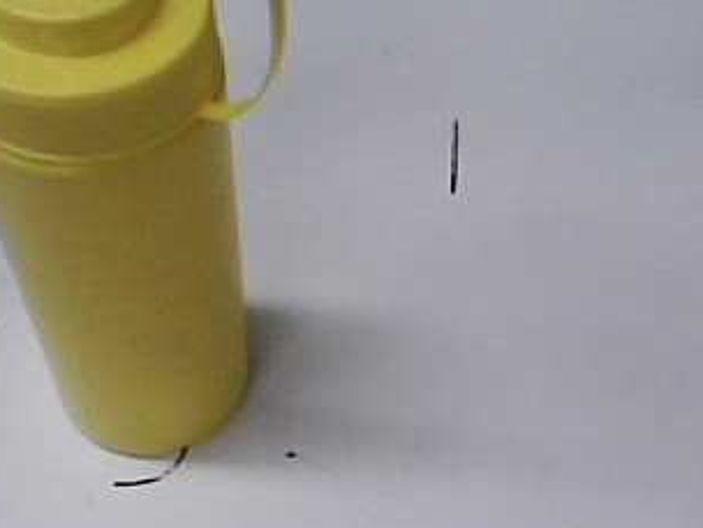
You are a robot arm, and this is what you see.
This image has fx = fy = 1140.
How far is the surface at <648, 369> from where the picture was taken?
396 mm
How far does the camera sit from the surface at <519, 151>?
454 mm
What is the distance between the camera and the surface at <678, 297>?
414 mm
